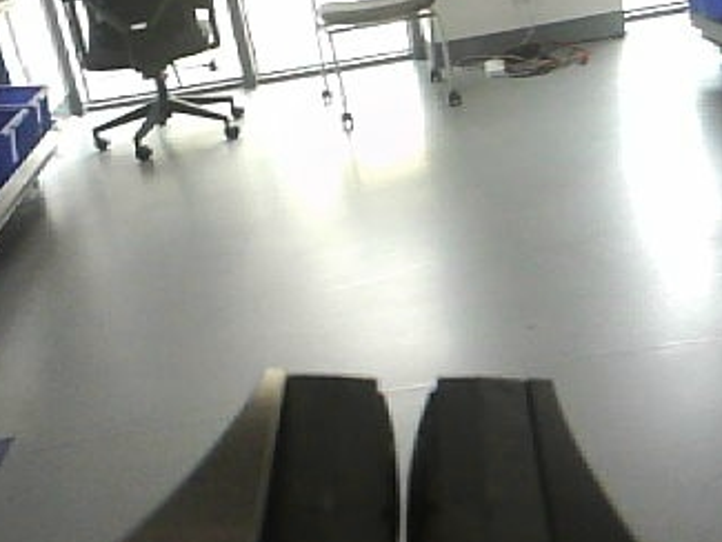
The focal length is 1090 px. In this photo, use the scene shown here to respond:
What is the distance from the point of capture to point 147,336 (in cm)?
260.7

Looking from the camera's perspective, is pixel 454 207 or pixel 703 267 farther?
pixel 454 207

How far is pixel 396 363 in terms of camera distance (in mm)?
2272

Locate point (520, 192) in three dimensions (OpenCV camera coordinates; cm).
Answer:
(45.9, -22.6, 312.6)

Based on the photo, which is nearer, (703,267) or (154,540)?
(154,540)

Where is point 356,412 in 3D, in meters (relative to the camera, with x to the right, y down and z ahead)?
(0.000, 0.014, 0.111)

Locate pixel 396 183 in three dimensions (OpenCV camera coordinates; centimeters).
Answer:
(11.2, -27.4, 340.9)

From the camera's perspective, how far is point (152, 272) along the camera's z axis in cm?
301.8

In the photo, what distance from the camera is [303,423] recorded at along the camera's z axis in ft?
0.352

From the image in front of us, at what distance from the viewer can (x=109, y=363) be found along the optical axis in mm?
2502

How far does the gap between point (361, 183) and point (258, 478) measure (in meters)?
3.387

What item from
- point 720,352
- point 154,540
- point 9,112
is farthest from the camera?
point 9,112

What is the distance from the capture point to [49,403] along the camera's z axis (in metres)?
2.366

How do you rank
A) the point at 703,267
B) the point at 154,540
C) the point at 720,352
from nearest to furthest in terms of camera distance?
the point at 154,540
the point at 720,352
the point at 703,267

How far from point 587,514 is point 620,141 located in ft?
11.335

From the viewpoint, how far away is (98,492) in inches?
78.62

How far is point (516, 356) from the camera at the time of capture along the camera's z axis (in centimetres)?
221.0

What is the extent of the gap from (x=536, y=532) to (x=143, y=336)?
8.454 feet

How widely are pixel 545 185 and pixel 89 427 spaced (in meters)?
1.528

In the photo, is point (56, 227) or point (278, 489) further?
point (56, 227)

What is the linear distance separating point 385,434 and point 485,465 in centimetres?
1.4

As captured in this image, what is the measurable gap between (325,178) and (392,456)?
349.3 centimetres

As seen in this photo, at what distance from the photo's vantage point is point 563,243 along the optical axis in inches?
107.39
